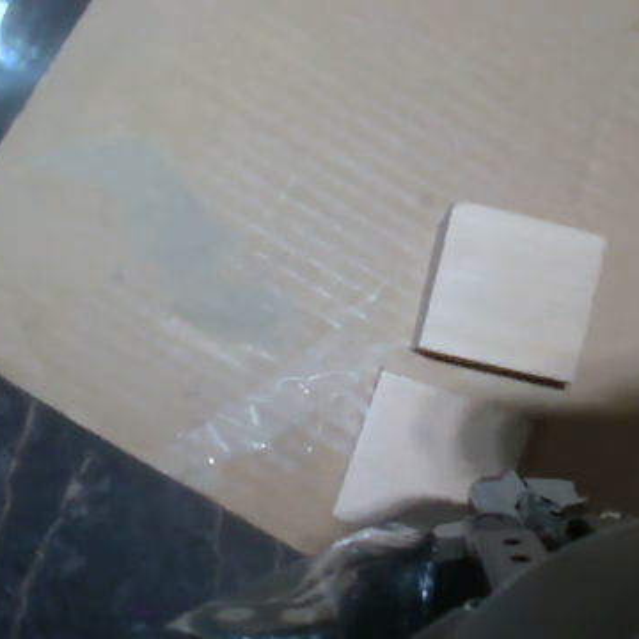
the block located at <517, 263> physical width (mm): 51
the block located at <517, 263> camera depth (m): 0.252
